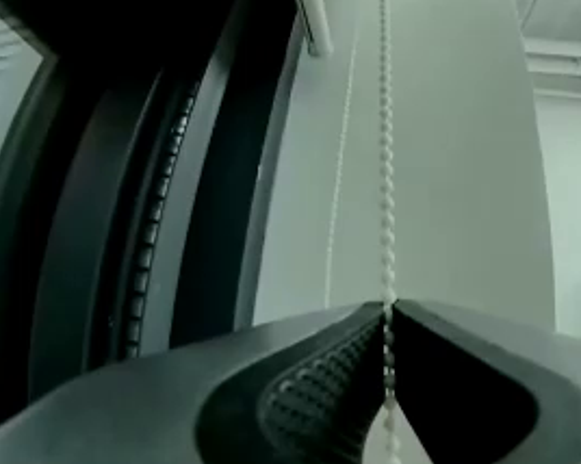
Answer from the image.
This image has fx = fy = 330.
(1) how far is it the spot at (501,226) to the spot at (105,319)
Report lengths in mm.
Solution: approx 274 millimetres
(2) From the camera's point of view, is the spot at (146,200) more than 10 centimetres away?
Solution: yes
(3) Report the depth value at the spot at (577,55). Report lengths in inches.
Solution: The spot at (577,55) sits about 44.4 inches away.
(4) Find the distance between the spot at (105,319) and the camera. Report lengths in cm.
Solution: About 20.4 centimetres from the camera.
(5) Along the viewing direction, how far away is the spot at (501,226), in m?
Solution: Depth: 0.213 metres.
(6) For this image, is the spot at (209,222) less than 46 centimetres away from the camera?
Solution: yes
